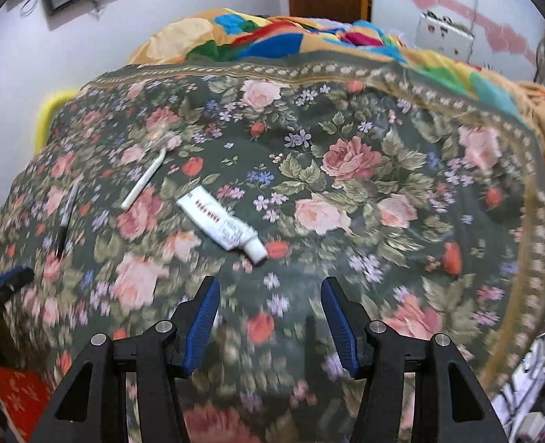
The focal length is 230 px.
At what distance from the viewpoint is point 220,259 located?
17.5 centimetres

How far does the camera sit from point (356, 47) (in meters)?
0.232

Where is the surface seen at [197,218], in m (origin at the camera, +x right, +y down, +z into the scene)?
(-0.065, -0.003, 0.193)

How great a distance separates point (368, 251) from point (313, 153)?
4.42 inches

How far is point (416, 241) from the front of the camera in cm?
16.1

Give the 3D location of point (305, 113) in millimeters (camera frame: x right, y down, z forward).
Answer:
(36, -116, 227)

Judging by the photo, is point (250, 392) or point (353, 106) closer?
point (250, 392)

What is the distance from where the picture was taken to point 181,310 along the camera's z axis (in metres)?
0.088

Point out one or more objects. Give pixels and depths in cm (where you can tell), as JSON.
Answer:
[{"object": "razor", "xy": [144, 180], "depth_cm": 22.4}, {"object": "white tube", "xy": [222, 223], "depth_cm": 18.5}, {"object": "wrapper", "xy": [158, 137], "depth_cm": 26.5}, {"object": "marker", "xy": [66, 221]}, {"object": "bedspread", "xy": [386, 202], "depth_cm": 18.4}]

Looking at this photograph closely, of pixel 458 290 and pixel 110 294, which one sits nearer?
pixel 458 290

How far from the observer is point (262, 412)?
11.3 centimetres

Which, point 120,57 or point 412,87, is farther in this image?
point 120,57

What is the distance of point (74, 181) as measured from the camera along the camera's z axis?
0.868 feet

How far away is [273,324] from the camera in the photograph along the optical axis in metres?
0.146

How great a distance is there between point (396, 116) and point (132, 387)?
1.113 feet

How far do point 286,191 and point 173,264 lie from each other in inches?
4.58

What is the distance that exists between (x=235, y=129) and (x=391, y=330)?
0.252 meters

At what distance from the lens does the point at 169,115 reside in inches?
11.18
